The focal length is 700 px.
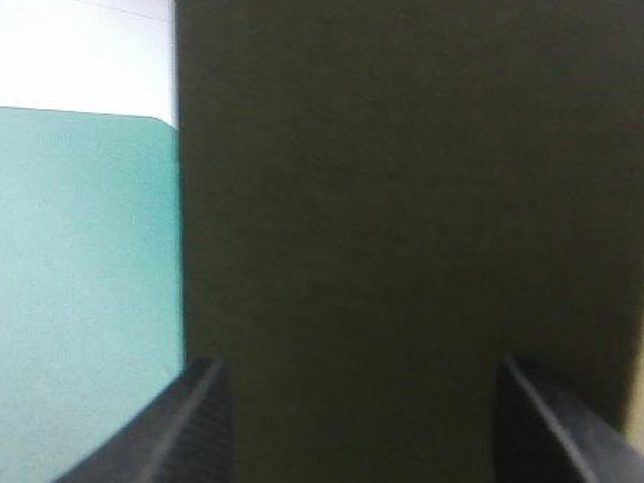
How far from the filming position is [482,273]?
115 mm

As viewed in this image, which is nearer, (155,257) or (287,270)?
(287,270)

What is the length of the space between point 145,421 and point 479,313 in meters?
0.06

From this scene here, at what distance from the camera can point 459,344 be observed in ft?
0.39

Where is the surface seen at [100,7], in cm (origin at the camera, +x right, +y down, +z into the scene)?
(-104.1, -110.6, 337.8)

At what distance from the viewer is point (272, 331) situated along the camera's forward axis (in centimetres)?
13.2

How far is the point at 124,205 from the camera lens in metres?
0.79

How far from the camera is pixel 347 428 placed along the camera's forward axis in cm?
13.2

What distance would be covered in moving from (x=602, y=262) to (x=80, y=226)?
67.6cm

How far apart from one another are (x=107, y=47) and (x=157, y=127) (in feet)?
7.76

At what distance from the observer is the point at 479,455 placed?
0.12 meters

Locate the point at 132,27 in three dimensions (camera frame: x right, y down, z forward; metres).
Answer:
(-0.915, -1.043, 3.470)

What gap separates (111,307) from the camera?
66.8 cm

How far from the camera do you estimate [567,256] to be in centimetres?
10.9

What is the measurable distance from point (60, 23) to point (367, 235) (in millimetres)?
3212

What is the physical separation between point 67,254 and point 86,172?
0.14m

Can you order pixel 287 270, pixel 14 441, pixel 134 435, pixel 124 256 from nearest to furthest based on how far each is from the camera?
pixel 134 435 → pixel 287 270 → pixel 14 441 → pixel 124 256

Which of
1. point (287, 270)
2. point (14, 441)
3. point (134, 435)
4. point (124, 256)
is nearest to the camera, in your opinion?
point (134, 435)

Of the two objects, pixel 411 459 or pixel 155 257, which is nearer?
pixel 411 459

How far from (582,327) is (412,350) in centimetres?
2.9

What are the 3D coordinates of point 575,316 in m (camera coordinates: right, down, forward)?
(0.040, 0.012, 0.111)

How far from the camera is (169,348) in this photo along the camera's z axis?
679mm

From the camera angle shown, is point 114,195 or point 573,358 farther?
point 114,195
